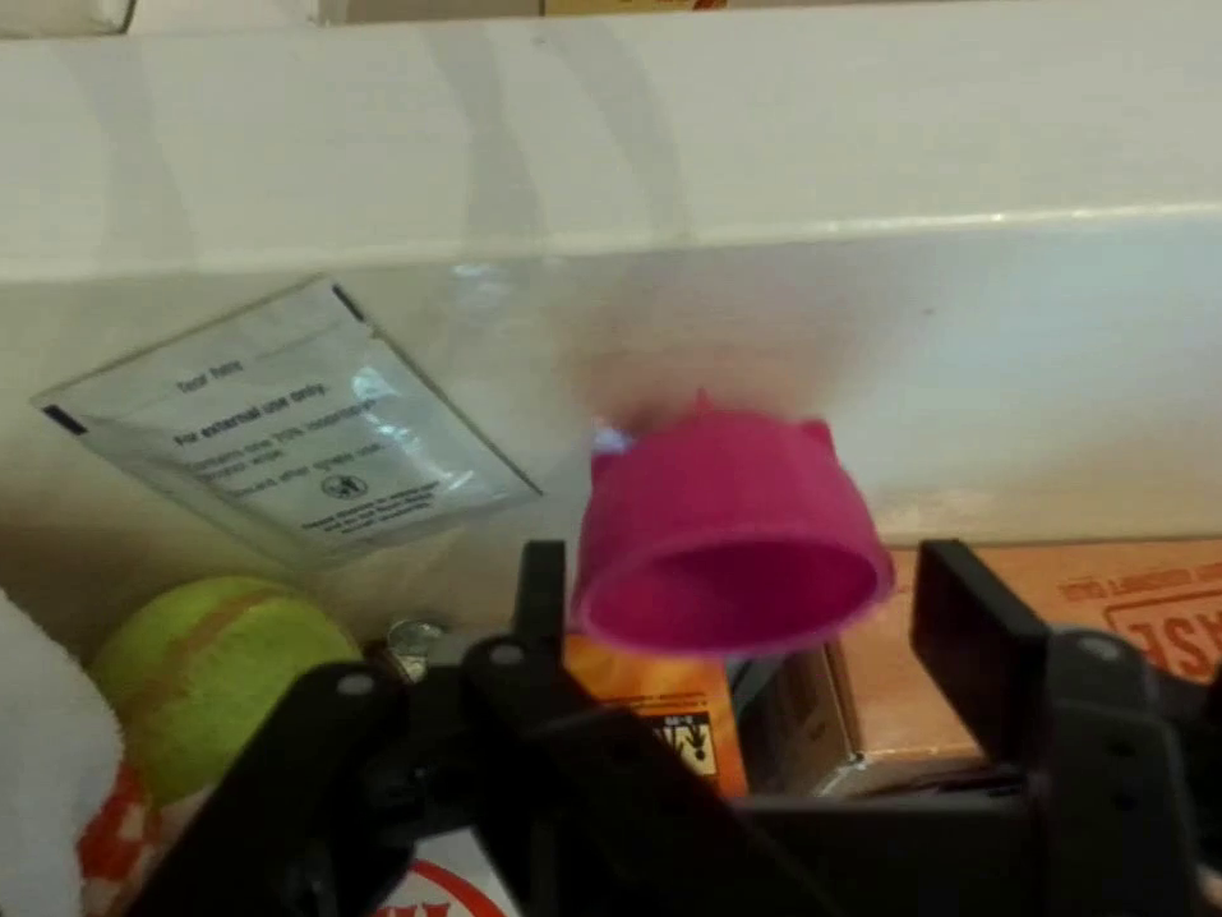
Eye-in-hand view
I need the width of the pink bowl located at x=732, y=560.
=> Somewhere near 52 millimetres.
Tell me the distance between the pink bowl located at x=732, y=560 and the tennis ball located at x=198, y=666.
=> Looks like 116 millimetres.
